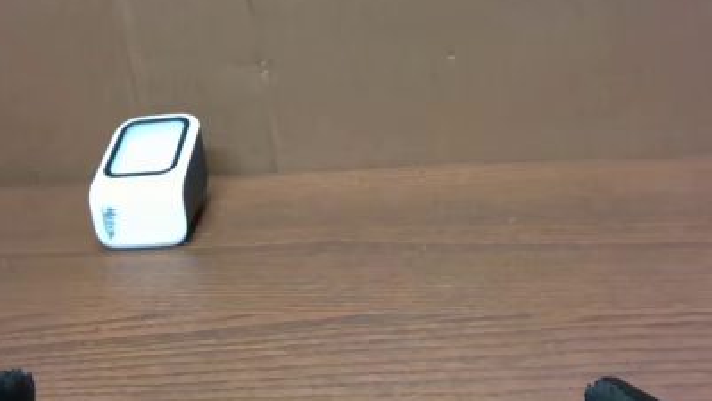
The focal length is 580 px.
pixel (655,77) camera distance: 22.9 in
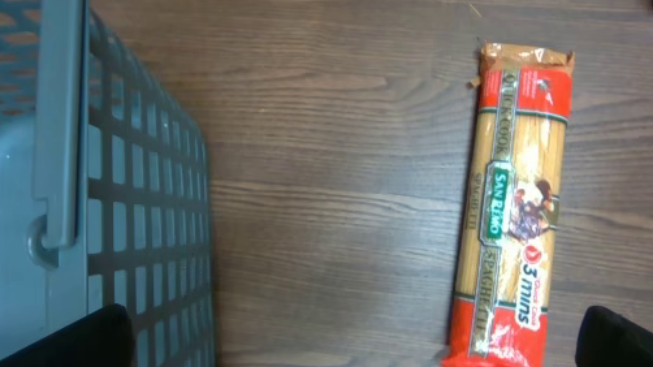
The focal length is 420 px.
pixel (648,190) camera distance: 15.7 in
